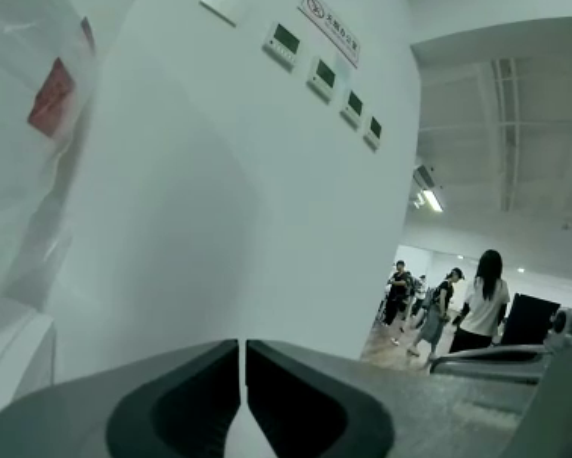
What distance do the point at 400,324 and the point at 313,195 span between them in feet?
15.928

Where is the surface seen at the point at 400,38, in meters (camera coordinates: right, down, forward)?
(0.527, -0.800, 0.786)

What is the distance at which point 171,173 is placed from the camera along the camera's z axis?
1.032ft

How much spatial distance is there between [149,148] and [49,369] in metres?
0.385

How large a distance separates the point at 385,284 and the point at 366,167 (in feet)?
1.561

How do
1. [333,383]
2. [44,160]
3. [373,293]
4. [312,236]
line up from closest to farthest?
[333,383] < [44,160] < [312,236] < [373,293]

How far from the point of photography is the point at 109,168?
252 mm

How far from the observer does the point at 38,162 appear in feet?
0.374

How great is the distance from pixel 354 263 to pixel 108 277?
0.633 metres

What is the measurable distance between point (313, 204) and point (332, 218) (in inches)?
3.14

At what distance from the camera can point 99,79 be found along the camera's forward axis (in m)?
0.216

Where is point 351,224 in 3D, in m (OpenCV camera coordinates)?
(0.186, -0.012, 0.649)

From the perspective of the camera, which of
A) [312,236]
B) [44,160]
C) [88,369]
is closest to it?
[44,160]

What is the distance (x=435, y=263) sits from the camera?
4.533 metres

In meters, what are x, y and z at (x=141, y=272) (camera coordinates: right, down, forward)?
(-0.220, 0.070, 0.303)

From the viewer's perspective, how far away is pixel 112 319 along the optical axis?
0.278m

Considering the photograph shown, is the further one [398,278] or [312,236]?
[398,278]

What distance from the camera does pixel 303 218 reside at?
51.8 centimetres

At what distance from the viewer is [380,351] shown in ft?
11.732

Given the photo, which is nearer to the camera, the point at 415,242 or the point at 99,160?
the point at 99,160

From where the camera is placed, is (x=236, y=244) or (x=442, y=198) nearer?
(x=236, y=244)

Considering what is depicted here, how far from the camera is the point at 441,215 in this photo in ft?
13.646

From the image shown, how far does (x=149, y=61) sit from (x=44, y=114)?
0.775 feet
